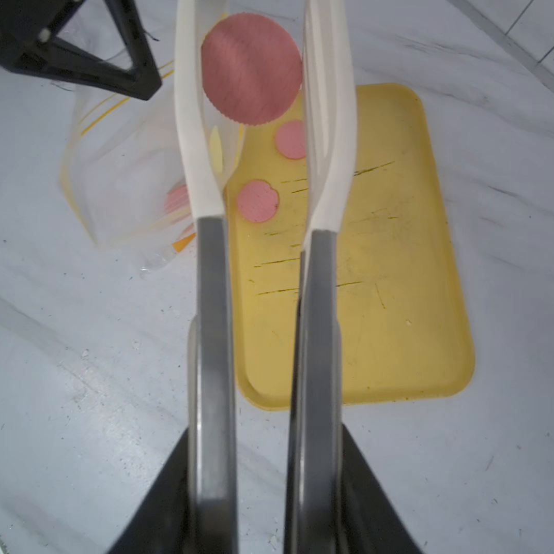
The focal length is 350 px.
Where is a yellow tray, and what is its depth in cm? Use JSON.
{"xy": [409, 356], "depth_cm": 32.7}
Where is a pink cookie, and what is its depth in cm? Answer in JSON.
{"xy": [257, 195], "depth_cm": 36.7}
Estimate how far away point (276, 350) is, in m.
0.333
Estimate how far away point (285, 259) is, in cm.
35.3
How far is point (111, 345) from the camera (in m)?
0.339
